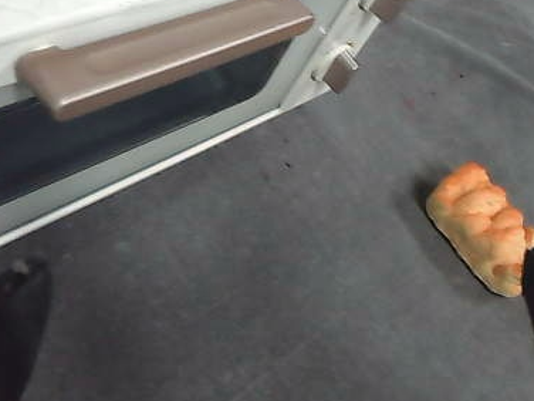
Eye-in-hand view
how far is the hand from the golden-orange bread at the finger tips
Report lengths in centimetres. Tell me briefly.
That's about 40.1 cm.
how far is the hand from the handle at pixel (x=77, y=80) at the finger tips
Report lengths in centimetres. Tell me briefly.
That's about 14.1 cm.
